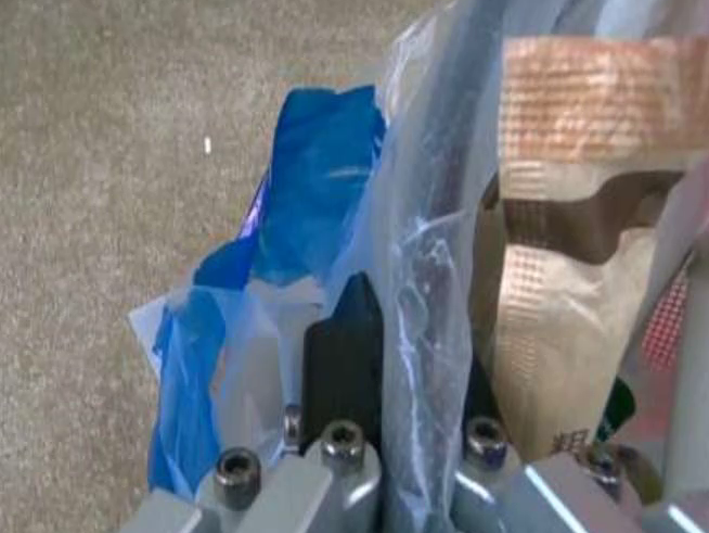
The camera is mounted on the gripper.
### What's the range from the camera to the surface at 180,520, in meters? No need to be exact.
The depth is 0.08 meters.

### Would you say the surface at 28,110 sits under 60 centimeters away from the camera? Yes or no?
yes

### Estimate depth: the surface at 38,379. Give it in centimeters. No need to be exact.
The camera is 33 centimeters from the surface at 38,379.

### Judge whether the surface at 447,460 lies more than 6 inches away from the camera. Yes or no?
no

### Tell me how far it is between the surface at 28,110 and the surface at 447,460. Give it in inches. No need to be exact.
It comes to 16 inches.

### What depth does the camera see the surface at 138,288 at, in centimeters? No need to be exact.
37 centimeters from the camera.

